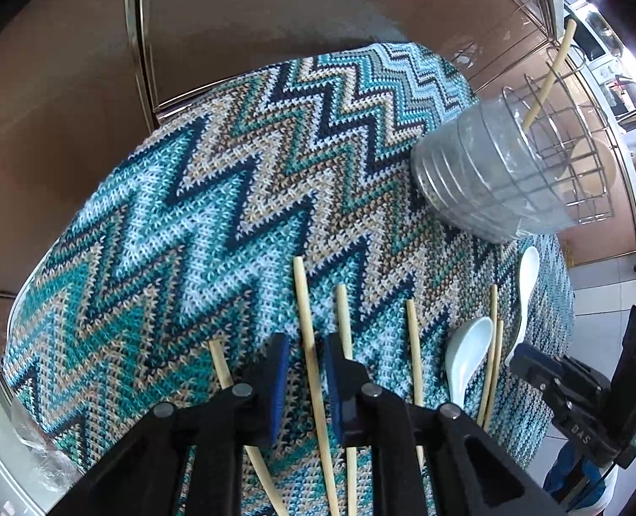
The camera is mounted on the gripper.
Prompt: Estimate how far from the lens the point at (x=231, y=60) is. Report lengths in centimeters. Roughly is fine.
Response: 16 cm

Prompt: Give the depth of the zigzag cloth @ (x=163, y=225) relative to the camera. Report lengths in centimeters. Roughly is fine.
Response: 12 cm

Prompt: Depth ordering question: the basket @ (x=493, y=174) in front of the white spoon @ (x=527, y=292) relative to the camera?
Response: Yes

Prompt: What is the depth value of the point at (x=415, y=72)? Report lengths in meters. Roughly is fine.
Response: 0.24 m

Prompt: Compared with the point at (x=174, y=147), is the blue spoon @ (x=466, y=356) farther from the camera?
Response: Yes

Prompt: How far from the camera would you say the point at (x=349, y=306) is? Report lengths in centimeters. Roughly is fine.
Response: 15 cm

